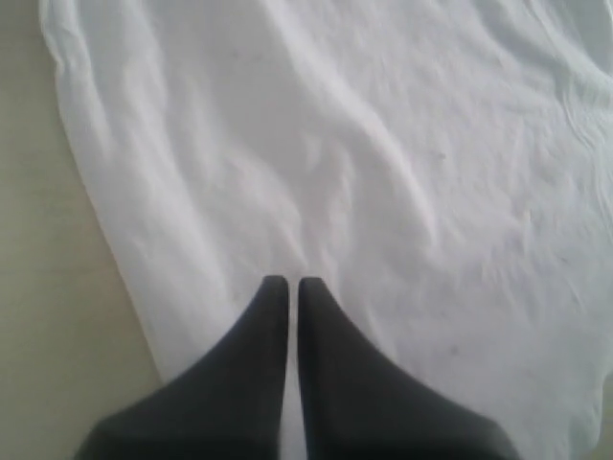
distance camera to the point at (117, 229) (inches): 7.3
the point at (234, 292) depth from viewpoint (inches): 8.1
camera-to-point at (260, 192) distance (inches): 8.6
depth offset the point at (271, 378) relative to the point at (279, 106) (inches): -6.2
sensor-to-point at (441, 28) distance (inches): 11.7
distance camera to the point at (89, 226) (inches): 7.2
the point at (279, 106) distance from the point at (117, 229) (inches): 3.7
